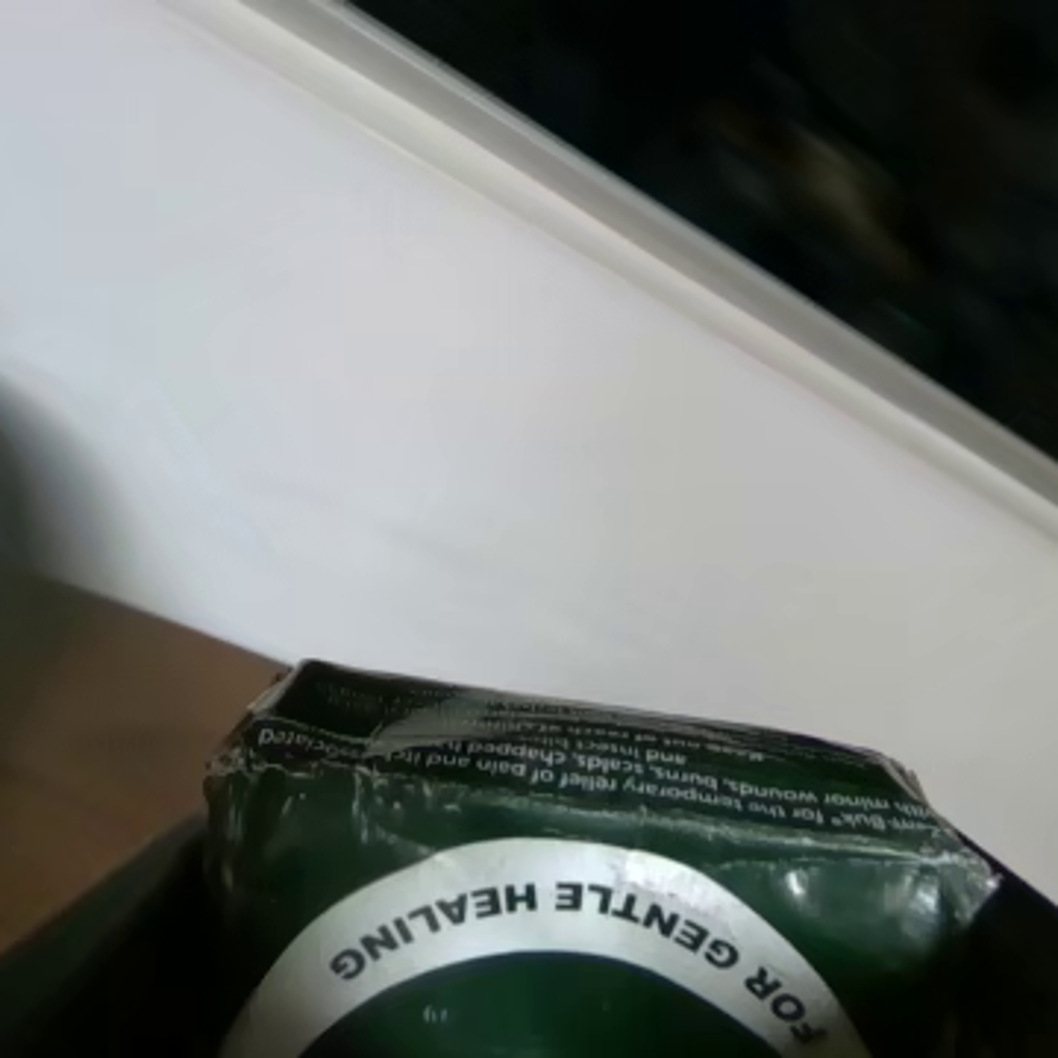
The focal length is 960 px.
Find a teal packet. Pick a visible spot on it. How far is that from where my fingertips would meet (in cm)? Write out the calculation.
Where the fingertips would meet: at (529, 869), depth ≈ 9.5 cm
Teal packet: at (527, 877), depth ≈ 7.1 cm
Forward = object depth − fingertip depth = 7.1 − 9.5 = -2.4 cm
Right of the fingertips ≈ 0.0 cm
Down from the fingertips ≈ -0.8 cm
Total distance = √(forward² + right² + down²) = √((-2.4)² + 0.0² + (-0.8)²) = 2.5 cm
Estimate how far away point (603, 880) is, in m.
0.071
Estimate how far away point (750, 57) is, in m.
0.922
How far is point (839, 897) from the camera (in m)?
0.072
